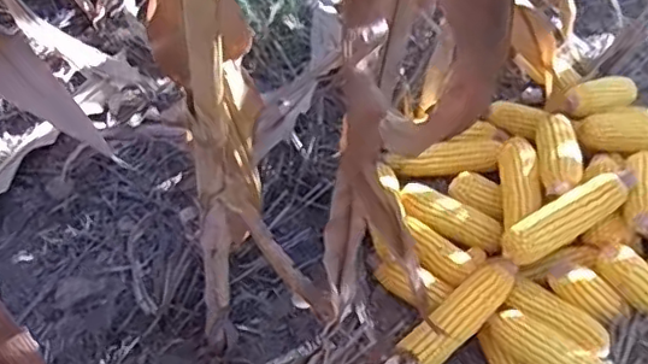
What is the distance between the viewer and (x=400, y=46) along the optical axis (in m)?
0.77

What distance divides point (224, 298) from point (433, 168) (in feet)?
1.49

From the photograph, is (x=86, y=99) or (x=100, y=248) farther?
(x=86, y=99)

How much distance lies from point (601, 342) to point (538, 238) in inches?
5.95

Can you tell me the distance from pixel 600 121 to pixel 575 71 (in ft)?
0.42

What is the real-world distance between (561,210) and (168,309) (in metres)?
0.55

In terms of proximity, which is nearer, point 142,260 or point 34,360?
point 34,360

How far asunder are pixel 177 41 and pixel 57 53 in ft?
2.15

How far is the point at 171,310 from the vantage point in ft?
2.98

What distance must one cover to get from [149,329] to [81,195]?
248 mm

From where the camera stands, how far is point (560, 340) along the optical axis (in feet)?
2.98

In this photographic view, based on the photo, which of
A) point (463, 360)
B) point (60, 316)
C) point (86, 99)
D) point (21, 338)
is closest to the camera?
point (21, 338)

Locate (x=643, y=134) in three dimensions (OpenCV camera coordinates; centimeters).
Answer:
(48.9, -7.2, 113.9)

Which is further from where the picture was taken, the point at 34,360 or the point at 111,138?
the point at 111,138

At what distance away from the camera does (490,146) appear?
1096mm

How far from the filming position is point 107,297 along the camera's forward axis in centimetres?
88.7

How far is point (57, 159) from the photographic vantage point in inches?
40.21

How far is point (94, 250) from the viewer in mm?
933

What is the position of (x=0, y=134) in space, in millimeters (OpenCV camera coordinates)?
(-523, -78, 1036)

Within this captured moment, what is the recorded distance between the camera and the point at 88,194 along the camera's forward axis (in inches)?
39.48

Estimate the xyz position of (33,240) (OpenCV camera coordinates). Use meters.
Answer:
(-0.432, 0.086, 0.953)

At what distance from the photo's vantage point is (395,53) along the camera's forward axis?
77.1cm

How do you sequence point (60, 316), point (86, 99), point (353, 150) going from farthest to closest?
point (86, 99), point (60, 316), point (353, 150)
